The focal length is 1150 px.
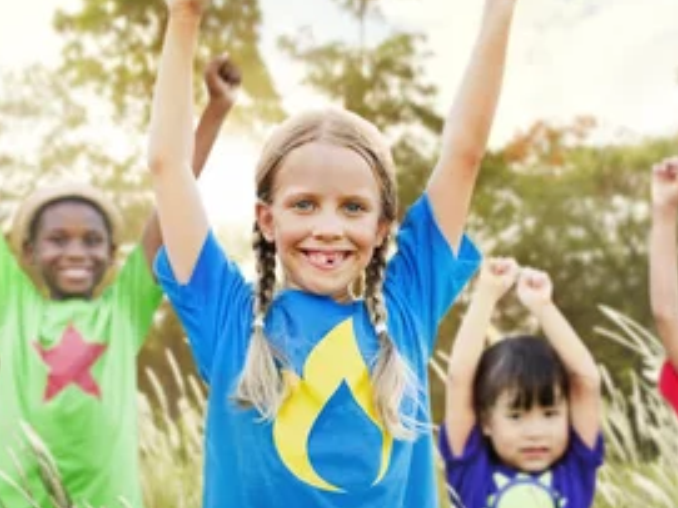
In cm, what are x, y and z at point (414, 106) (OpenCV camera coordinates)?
(86, -170, 1331)

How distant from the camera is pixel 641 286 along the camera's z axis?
15.0 m

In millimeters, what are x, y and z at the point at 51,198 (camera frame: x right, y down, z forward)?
(-997, -191, 3960)

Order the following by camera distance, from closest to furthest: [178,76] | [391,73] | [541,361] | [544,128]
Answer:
[178,76]
[541,361]
[391,73]
[544,128]

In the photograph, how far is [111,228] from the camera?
4064 millimetres

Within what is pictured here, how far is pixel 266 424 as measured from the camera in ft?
6.67

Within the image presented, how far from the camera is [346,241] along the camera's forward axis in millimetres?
2092

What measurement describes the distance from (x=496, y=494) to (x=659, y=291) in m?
0.79

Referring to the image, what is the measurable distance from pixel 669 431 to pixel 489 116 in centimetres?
384

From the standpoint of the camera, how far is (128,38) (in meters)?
13.6

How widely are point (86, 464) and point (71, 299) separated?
56cm

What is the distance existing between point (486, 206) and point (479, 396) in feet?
35.1

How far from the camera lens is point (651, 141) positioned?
17217 mm

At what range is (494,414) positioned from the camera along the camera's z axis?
142 inches

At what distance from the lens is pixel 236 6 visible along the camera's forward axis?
13.5 metres

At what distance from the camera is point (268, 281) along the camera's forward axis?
7.19 ft

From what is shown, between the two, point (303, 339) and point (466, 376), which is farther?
point (466, 376)

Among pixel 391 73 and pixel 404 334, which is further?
pixel 391 73

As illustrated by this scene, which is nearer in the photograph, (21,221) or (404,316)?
(404,316)

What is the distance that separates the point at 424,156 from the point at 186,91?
11.1m

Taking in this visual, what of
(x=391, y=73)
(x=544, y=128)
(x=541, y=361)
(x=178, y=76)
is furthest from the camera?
(x=544, y=128)

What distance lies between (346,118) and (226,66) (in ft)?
3.04

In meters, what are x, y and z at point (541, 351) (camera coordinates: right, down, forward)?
(0.63, 0.30, 3.61)
